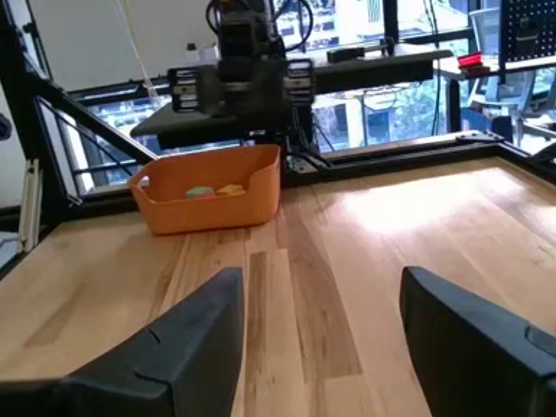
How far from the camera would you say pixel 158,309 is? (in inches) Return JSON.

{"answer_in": 18.4}

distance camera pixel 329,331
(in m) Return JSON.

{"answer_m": 0.394}

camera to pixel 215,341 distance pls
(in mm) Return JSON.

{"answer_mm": 79}

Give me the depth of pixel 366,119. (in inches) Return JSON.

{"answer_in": 136.3}

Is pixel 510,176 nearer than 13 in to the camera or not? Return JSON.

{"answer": false}

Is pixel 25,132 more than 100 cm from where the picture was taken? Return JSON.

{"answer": false}

